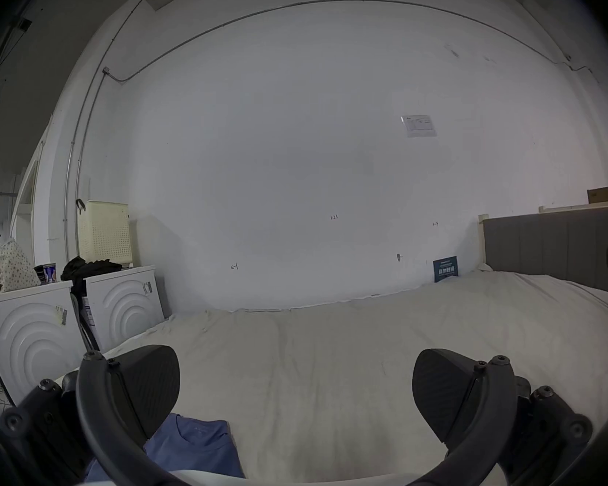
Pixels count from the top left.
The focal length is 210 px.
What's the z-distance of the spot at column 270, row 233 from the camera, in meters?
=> 1.217 meters
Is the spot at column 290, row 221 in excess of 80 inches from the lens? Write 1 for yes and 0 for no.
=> 0
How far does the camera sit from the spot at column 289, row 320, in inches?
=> 35.2 inches
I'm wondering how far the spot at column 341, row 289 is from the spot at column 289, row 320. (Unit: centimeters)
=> 40.3 centimeters
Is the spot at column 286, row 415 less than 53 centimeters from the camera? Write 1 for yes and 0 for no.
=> 1
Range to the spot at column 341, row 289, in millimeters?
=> 1171 millimeters
